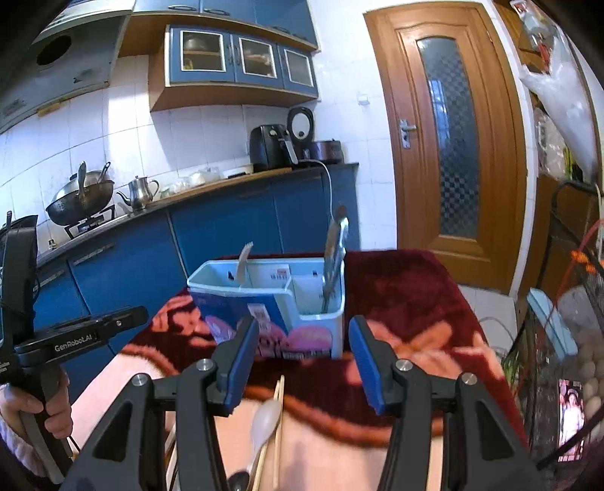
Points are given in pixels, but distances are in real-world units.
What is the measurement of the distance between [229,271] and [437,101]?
143.3 centimetres

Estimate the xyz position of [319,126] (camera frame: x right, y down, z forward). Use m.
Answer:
(0.129, -1.015, 1.520)

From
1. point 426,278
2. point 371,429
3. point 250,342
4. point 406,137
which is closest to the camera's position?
point 250,342

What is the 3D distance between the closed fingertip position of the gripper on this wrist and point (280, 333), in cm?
13.3

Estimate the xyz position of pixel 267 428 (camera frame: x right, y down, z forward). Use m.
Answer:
(-0.033, 0.156, 0.174)

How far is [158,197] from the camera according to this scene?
0.988 meters

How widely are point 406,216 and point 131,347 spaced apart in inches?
59.82

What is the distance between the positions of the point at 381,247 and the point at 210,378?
167.8 cm

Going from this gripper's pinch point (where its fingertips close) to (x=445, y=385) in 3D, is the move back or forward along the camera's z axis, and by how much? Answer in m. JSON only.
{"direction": "back", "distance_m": 0.066}

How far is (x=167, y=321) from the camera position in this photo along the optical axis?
397 mm

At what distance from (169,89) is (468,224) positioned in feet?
5.763

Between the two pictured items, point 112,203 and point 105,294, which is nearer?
point 105,294

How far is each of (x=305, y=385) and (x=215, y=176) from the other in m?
1.120

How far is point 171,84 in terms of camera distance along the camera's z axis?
2.189 ft

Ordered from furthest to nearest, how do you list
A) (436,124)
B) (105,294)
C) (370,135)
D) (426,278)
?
(370,135) > (436,124) > (105,294) > (426,278)

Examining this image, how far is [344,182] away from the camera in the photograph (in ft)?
4.700

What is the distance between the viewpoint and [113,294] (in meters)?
0.542

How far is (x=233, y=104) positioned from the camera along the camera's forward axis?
4.035ft

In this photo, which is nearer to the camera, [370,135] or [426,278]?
[426,278]

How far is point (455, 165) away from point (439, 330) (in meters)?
1.228

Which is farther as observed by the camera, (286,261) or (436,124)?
(436,124)

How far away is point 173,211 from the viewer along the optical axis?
669 mm

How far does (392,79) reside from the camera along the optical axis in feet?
3.324

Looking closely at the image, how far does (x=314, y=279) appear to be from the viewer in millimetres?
286

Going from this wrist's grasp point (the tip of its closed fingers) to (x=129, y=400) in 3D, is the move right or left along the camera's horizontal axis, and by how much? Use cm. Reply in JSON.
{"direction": "left", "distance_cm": 5.7}

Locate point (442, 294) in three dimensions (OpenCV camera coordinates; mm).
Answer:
(231, 53, 332)

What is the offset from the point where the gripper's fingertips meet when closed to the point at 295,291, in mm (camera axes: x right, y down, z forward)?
(-10, 1, 168)
